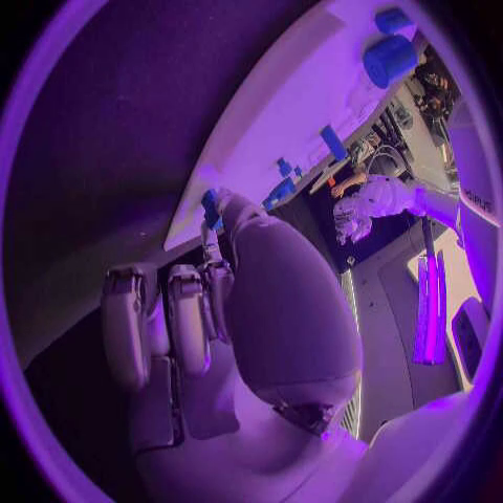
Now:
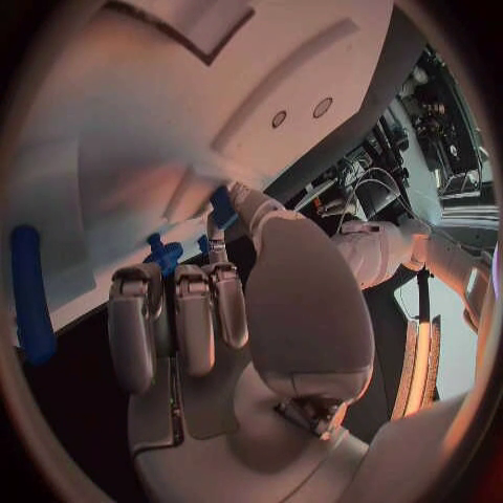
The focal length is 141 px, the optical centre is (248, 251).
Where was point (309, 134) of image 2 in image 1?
[352, 128]
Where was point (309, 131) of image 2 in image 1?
[352, 127]
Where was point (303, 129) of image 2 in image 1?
[351, 127]
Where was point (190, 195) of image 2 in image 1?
[320, 148]
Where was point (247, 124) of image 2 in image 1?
[344, 127]
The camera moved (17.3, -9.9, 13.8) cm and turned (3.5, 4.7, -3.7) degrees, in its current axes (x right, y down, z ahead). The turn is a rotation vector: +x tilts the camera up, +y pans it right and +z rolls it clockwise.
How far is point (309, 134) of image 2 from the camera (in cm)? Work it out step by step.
In image 1: (352, 128)
Lens distortion: too large to triangulate
Estimated depth ≈ 13.1 cm
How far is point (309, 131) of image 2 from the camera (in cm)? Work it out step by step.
In image 1: (352, 127)
Lens distortion: too large to triangulate
Estimated depth ≈ 12.4 cm
